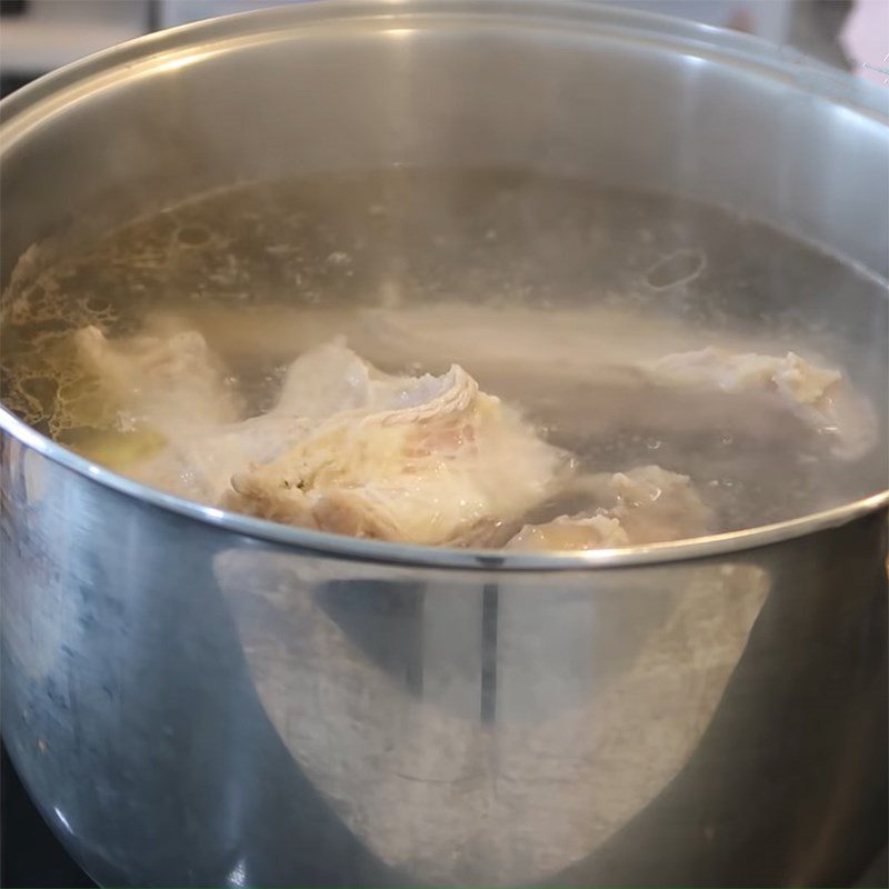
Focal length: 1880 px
The extra depth of the point at x=10, y=149 over the point at x=77, y=541 is 116 mm.
The extra depth of the point at x=828, y=100 over the point at x=18, y=630 is 149 mm.
The estimated depth of the boiled meat chunk at x=407, y=466 from the camera is 544 mm.
The direct distance between the boiled meat chunk at x=407, y=466 and the point at x=10, y=149 works out to 157 mm.
Taking depth into account, the point at x=77, y=541 and the point at x=18, y=630 are 55 mm apart.
